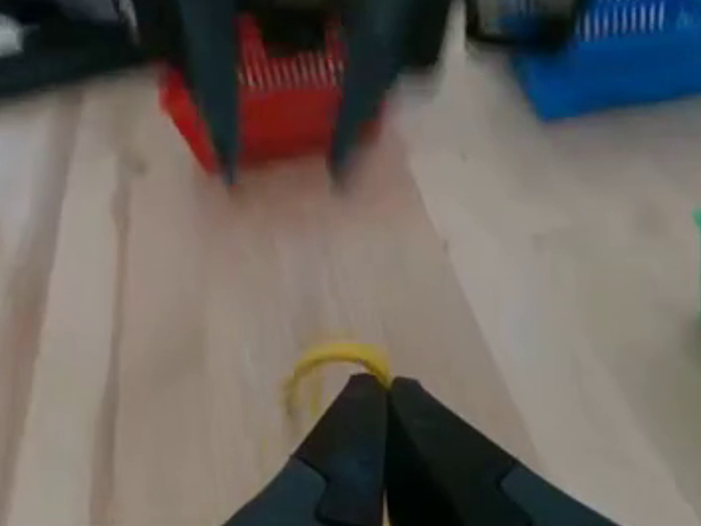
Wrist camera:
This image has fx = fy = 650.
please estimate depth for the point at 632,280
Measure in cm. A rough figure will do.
33
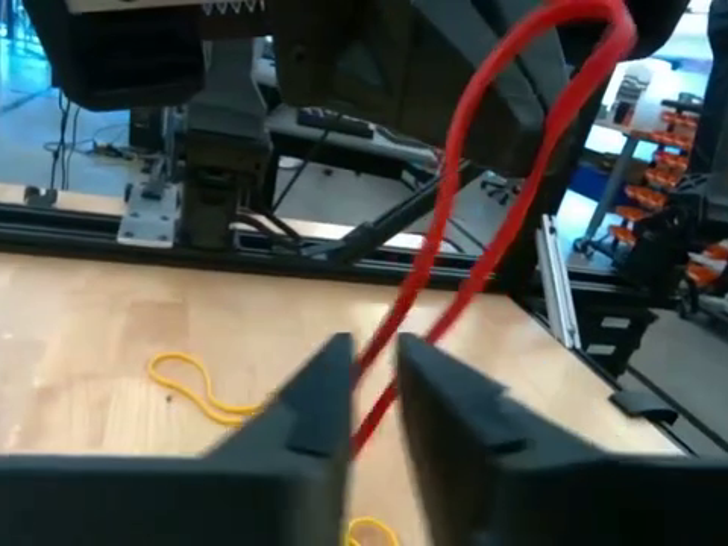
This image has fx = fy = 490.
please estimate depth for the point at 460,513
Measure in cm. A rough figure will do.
7
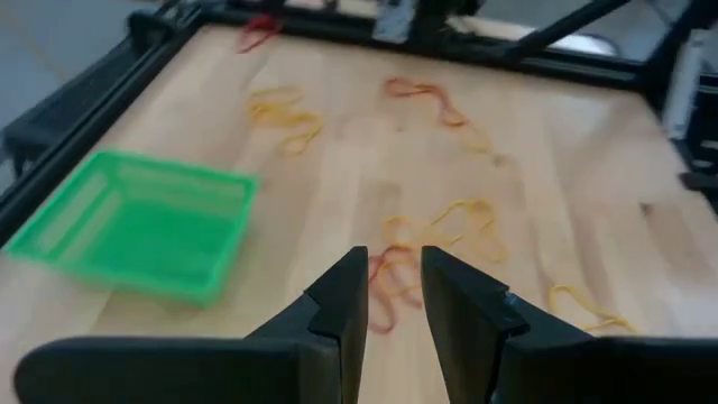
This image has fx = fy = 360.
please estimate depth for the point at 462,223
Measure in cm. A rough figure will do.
38
